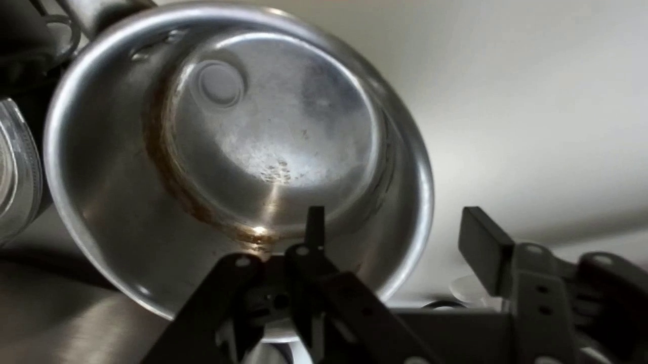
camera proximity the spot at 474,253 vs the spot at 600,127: the spot at 474,253
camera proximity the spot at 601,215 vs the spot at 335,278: the spot at 335,278
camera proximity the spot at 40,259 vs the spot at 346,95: the spot at 346,95
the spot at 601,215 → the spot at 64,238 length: 34.8 centimetres
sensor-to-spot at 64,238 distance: 25.6 centimetres
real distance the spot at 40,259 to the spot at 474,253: 27.6 centimetres
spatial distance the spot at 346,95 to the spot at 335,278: 11.5 centimetres
